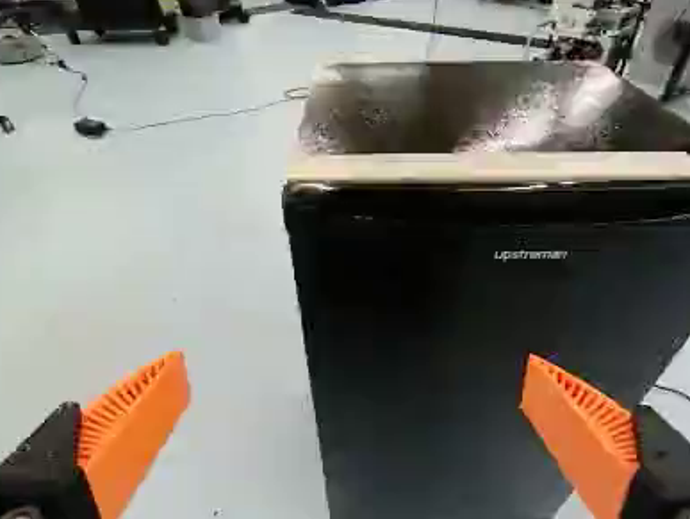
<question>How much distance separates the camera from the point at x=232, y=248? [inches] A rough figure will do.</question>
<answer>Around 63 inches.</answer>
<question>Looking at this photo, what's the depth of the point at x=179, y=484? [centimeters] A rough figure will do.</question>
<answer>Estimated at 93 centimeters.</answer>
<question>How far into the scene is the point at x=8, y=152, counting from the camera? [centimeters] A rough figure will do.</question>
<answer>230 centimeters or so.</answer>
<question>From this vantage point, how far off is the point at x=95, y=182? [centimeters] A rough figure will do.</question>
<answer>I'd estimate 202 centimeters.</answer>
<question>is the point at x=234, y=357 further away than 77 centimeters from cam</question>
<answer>Yes</answer>
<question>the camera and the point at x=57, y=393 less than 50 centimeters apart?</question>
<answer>No</answer>
